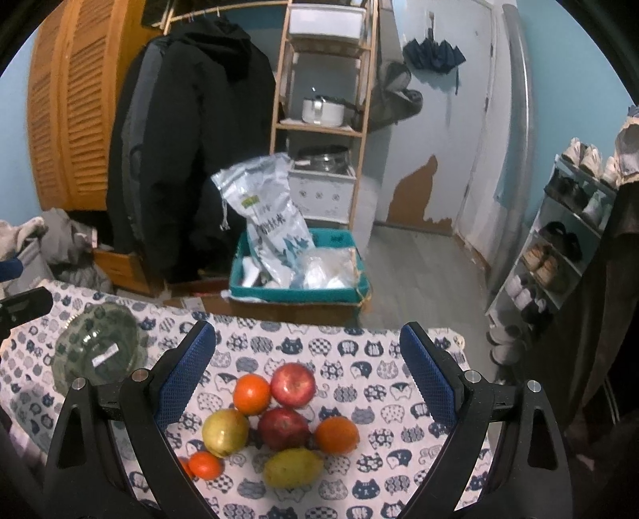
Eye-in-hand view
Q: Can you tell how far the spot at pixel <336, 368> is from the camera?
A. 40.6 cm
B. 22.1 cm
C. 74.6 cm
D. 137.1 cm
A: A. 40.6 cm
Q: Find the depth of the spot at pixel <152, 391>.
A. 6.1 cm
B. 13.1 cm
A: A. 6.1 cm
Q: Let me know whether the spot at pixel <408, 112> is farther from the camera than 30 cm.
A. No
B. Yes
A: B. Yes
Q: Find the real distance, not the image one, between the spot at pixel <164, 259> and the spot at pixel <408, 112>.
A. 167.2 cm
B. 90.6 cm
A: B. 90.6 cm
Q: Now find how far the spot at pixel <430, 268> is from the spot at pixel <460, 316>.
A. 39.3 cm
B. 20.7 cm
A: A. 39.3 cm
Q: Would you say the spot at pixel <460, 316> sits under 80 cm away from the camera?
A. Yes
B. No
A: B. No
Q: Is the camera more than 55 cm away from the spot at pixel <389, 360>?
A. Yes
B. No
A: B. No
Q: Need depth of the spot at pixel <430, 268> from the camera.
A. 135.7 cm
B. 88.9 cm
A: A. 135.7 cm
